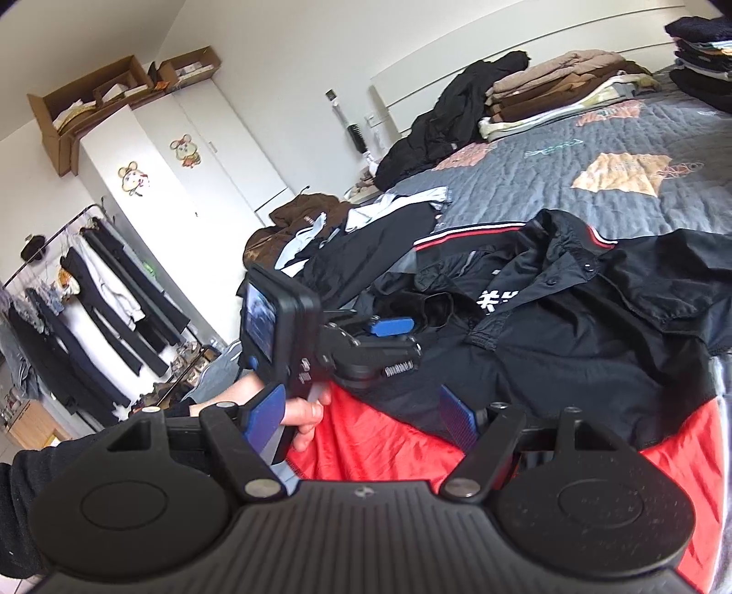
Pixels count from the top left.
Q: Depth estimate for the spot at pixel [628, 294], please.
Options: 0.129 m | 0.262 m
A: 0.262 m
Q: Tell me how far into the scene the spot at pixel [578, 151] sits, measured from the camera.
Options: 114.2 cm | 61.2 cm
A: 61.2 cm
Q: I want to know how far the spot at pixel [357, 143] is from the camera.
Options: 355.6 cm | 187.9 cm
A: 187.9 cm
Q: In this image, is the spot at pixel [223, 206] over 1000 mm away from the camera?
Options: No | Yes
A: Yes
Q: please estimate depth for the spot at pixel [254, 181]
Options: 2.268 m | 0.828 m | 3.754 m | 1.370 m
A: 2.268 m
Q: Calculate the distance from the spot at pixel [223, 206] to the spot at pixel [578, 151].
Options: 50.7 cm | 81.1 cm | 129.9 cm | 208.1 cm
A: 208.1 cm
